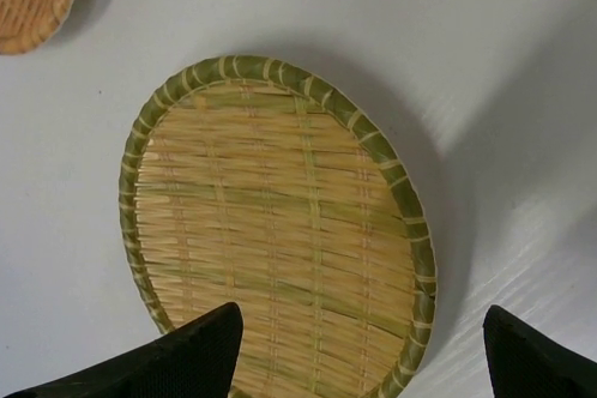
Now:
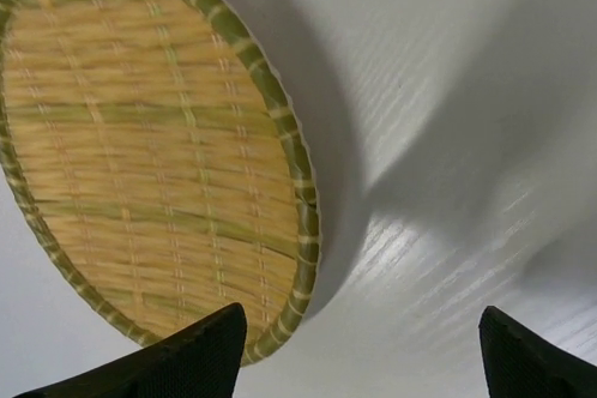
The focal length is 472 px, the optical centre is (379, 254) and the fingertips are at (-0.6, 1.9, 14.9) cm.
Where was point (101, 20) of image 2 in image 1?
[248, 123]
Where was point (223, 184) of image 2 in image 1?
[337, 266]
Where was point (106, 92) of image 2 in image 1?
[235, 178]
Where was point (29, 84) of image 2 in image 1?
[164, 165]
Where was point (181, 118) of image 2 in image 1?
[305, 207]
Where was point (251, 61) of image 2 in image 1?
[395, 178]
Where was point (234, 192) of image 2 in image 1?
[347, 274]
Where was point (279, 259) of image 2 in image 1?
[386, 337]
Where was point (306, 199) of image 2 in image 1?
[427, 292]
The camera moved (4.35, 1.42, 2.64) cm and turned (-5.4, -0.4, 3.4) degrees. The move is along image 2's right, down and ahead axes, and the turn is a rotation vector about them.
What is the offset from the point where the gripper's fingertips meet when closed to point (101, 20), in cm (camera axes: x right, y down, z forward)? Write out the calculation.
Same point in image 1: (248, 123)
Lens distortion: small
With the camera's turn undone = (248, 123) rotated by (5.4, 0.4, -3.4) degrees = (238, 82)
Disparity in x = 238 - 101 = 137 px
Pixels from centre = 238 - 379 = -141 px
Depth = (focal length * move right - pixels from centre * move ahead) / disparity = (472 * 4.35 - (-141) * 2.64) / 137 = (2053.2 - (-372.24)) / 137 = 2425.44 / 137 = 17.7 cm
Right of the camera ~ -10.6 cm
Down from the camera ~ -8.9 cm
From the fingertips = (right, down, depth) - fingertips = (-10.6, -8.9, 17.7) - (-0.6, 1.9, 14.9) = (-10.0, -10.8, 2.8) cm
Would the fingertips close on that exact spot? no
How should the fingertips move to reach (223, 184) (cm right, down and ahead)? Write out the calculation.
Same point in image 1: (337, 266)
Lens distortion: small
With the camera's turn undone = (337, 266) rotated by (5.4, 0.4, -3.4) degrees = (340, 224)
Disparity in x = 340 - 223 = 117 px
Pixels from centre = 340 - 379 = -39 px
Depth = (focal length * move right - pixels from centre * move ahead) / disparity = (472 * 4.35 - (-39) * 2.64) / 117 = (2053.2 - (-102.96)) / 117 = 2156.16 / 117 = 18.4 cm
Right of the camera = (x - centre x) * depth / focal length = (223 - 379) * 18.4 / 472 = -6.1 cm
Down from the camera = (y - centre y) * depth / focal length = (184 - 254) * 18.4 / 472 = -2.7 cm
From the fingertips = (right, down, depth) - fingertips = (-6.1, -2.7, 18.4) - (-0.6, 1.9, 14.9) = (-5.5, -4.6, 3.5) cm
Would the fingertips close on that exact spot? no
